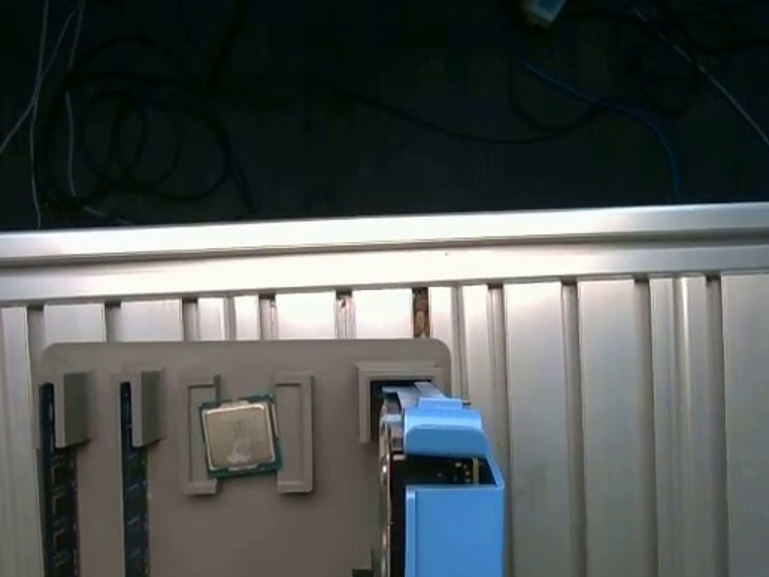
Q1. Before the grasp: does the small square chip at (239, 434) fit within a 80 mm grip aperture?
A1. Yes.

Q2. I want to know how far the small square chip at (239, 434) is from the camera. Roughly is fine.
A2. ~288 mm.

